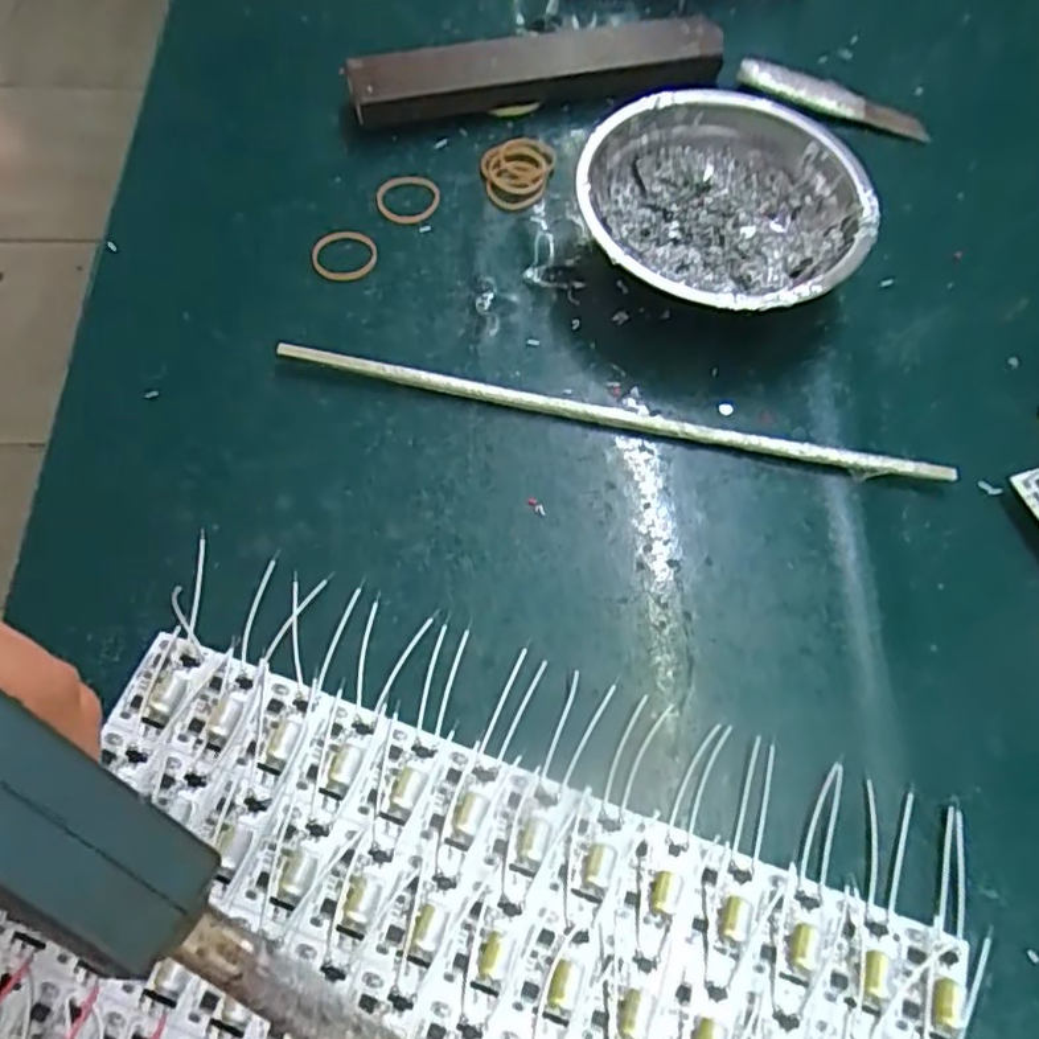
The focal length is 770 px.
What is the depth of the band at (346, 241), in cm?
35.9
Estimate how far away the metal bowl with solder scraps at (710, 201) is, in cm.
34.8
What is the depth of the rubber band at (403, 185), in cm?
37.6
